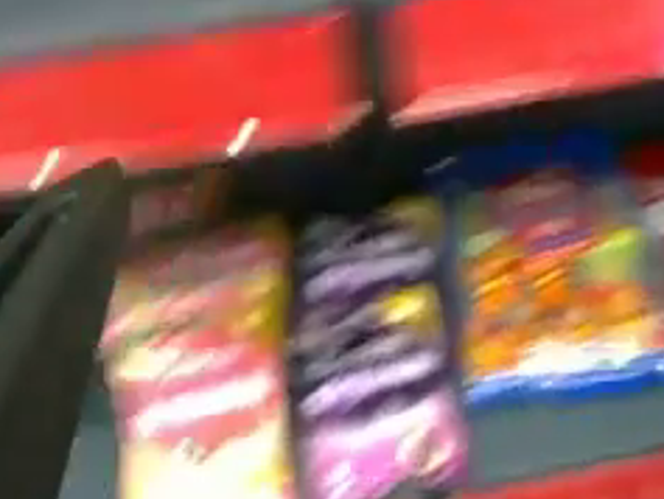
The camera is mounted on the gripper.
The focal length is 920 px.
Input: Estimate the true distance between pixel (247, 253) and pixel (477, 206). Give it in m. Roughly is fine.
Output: around 0.19 m
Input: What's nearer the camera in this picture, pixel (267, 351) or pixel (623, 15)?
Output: pixel (623, 15)
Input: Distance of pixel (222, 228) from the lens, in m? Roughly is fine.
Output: around 0.79 m
